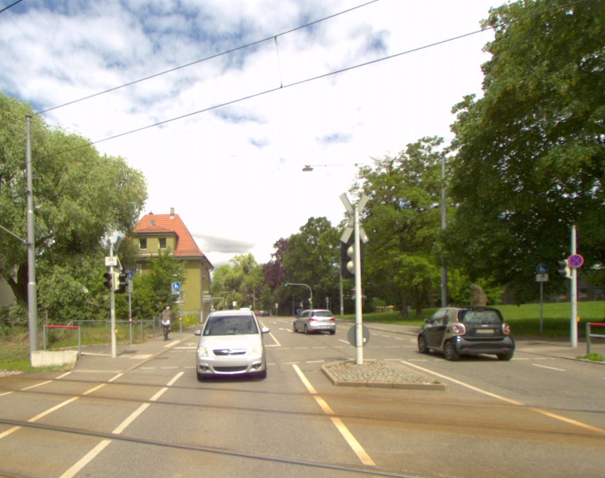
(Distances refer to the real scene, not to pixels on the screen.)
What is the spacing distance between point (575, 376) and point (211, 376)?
24.1 ft

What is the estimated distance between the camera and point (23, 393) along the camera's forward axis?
783cm

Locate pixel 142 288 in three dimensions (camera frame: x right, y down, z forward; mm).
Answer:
(-10958, 3241, 25972)

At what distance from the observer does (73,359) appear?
12.4 meters

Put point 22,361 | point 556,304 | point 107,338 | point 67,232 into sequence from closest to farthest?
point 22,361
point 107,338
point 67,232
point 556,304

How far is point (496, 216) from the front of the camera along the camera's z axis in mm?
18967

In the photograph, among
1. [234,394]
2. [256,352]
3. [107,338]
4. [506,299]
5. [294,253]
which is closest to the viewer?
[234,394]

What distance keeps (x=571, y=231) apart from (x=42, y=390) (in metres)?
20.7

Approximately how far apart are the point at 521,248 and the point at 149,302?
20.7m

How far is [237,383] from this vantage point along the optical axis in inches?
306

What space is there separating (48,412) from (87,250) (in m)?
24.6

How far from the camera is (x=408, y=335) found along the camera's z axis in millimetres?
18730

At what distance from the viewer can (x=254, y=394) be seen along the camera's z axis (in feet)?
25.7

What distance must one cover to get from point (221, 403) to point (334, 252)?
2973 inches

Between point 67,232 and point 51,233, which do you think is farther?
point 51,233

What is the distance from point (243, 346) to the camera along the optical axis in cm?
878

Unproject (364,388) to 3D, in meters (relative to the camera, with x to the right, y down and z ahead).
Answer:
(1.13, 2.75, 7.28)

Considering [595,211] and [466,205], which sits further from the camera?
[466,205]

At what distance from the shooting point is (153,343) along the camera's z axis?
17833 mm

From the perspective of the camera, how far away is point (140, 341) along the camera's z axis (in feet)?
57.4

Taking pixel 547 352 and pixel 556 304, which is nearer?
pixel 547 352

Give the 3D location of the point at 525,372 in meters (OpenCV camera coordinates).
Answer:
(4.55, 2.83, 8.76)

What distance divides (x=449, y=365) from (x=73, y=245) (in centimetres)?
3135
